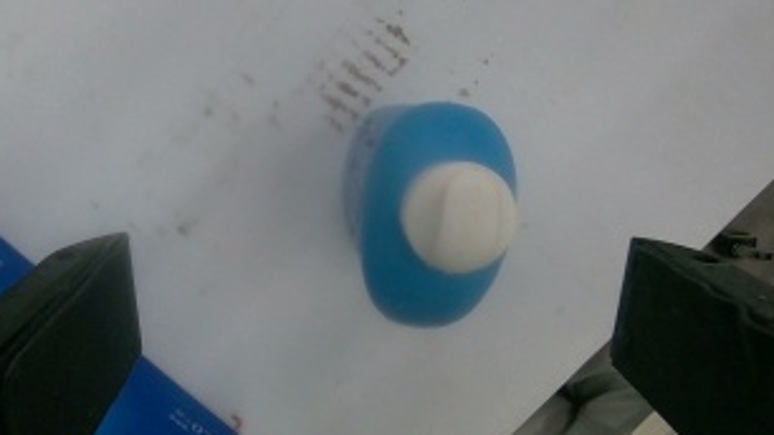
How wide should I open the fingers to get around the white cap seen at <459, 208>? Answer in mm. Roughly is fine. -> Approximately 32mm
What distance is the white cap seen at <459, 208> from the camera at? Answer in mm. Roughly is fine. -> Approximately 149mm
Measure the white cap seen at <459, 208> to the bottle seen at <428, 193>, straight line. Answer in mm. Roughly is fine. -> Approximately 10mm
